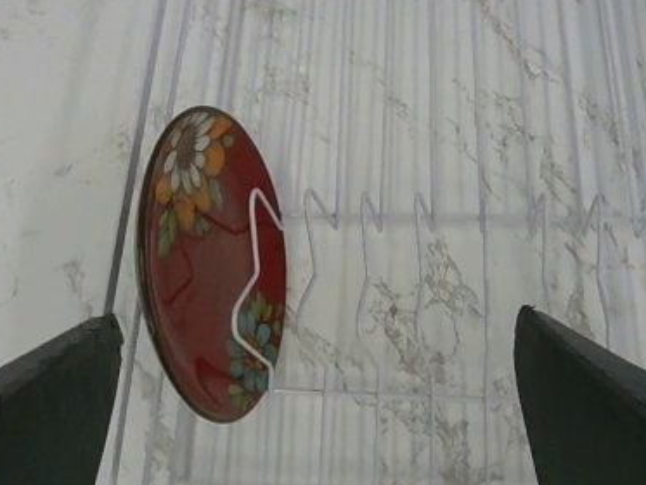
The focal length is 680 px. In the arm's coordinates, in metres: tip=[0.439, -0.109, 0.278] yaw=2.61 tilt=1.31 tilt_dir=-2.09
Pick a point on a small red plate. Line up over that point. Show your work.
Small red plate: pixel (196, 269)
Going straight down, the gripper lands at: (347, 471)
Offset right in the picture: about -0.071 m
Offset up in the picture: about 0.085 m
Picture right, in the arm's axes = (cos(yaw), sin(yaw)) = (cos(2.61), sin(2.61)) = (-0.862, 0.507)
Picture up, in the arm's axes = (-sin(yaw), cos(yaw)) = (-0.507, -0.862)
Move = offset right * picture right + offset up * picture up = -0.071 * (-0.862, 0.507) + 0.085 * (-0.507, -0.862) = (0.018, -0.109) m
Target = tip + move = (0.439, -0.109) + (0.018, -0.109) = (0.457, -0.218) m
Distance to move = sqrt(0.018^2 + (-0.109)^2) = 0.110 m
Lined up before the move (within 0.02 m)? 0.110 >= 0.02, so no
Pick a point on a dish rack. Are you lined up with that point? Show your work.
Dish rack: pixel (465, 54)
Going straight down, the gripper lands at: (347, 471)
Offset right in the picture: about 0.091 m
Offset up in the picture: about 0.282 m
Picture right, in the arm's axes = (cos(yaw), sin(yaw)) = (cos(2.61), sin(2.61)) = (-0.862, 0.507)
Picture up, in the arm's axes = (-sin(yaw), cos(yaw)) = (-0.507, -0.862)
Move = offset right * picture right + offset up * picture up = 0.091 * (-0.862, 0.507) + 0.282 * (-0.507, -0.862) = (-0.221, -0.197) m
Target = tip + move = (0.439, -0.109) + (-0.221, -0.197) = (0.218, -0.306) m
Distance to move = sqrt((-0.221)^2 + (-0.197)^2) = 0.296 m
Lined up (within 0.02 m)? 0.296 >= 0.02, so no
